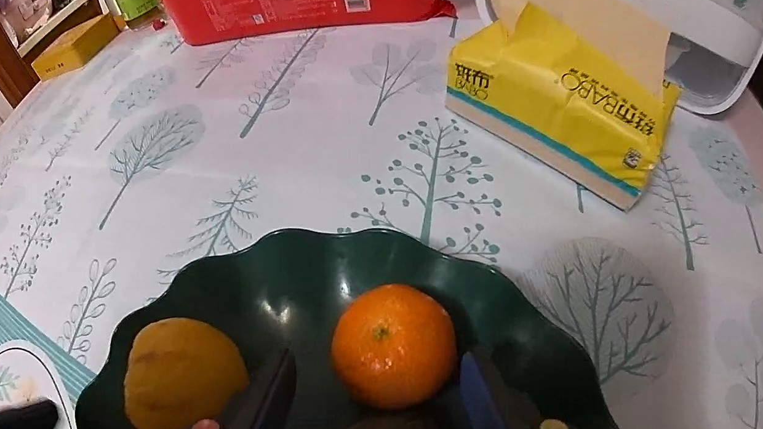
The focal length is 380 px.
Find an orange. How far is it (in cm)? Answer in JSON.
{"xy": [395, 338], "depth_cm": 12.1}
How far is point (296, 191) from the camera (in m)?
0.209
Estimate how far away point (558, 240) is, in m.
0.178
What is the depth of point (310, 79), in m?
0.265
